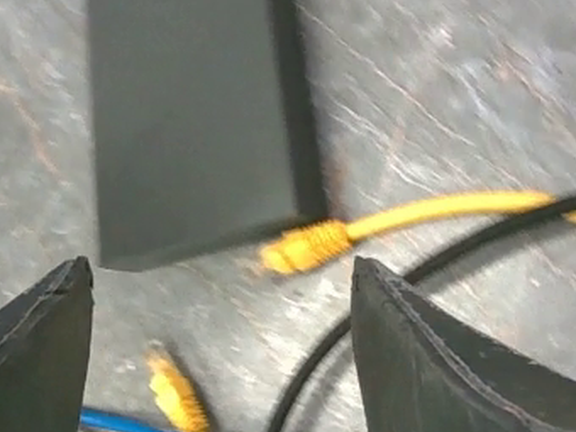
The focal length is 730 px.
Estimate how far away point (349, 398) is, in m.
0.261
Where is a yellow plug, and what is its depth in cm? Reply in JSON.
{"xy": [307, 246], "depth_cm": 26.8}
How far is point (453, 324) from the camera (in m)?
0.105
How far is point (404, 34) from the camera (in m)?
0.274
